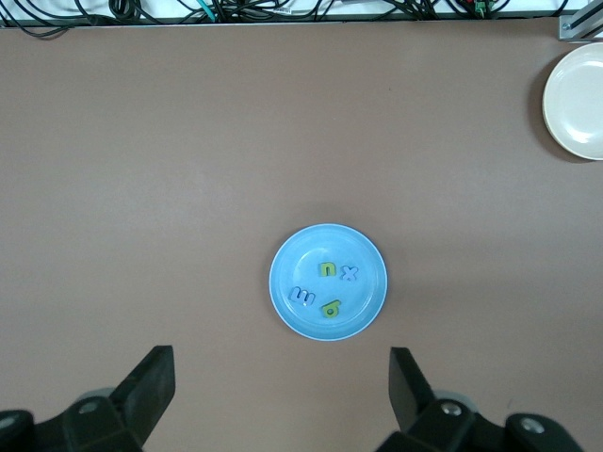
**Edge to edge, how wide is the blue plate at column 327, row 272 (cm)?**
That'd be about 19.8 cm.

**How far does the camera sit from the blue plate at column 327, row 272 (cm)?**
Around 63.6 cm.

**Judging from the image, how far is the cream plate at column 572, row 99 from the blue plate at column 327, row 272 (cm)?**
approx 52.7 cm

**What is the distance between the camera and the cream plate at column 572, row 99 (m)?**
Looks like 0.635 m.

